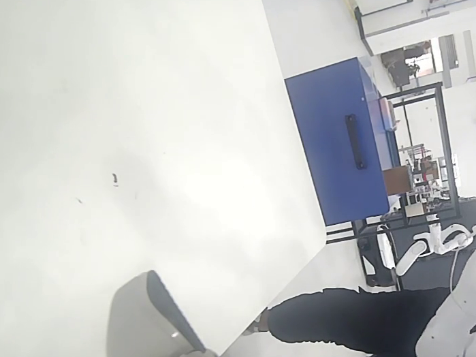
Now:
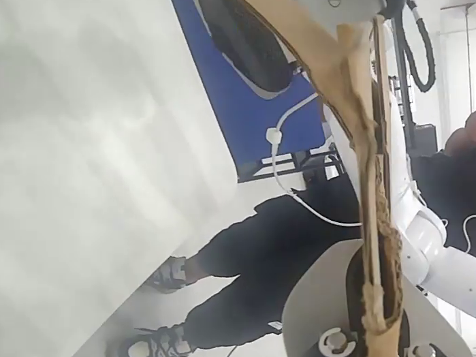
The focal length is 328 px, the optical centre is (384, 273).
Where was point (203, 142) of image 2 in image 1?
[309, 209]
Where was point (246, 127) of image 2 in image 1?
[332, 199]
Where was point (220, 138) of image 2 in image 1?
[318, 206]
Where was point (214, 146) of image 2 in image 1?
[315, 212]
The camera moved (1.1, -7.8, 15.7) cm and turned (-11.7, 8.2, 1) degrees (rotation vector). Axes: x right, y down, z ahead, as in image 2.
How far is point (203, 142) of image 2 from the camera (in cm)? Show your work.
Match in image 1: (309, 209)
Lens distortion: too large to triangulate
Depth: about 49.6 cm
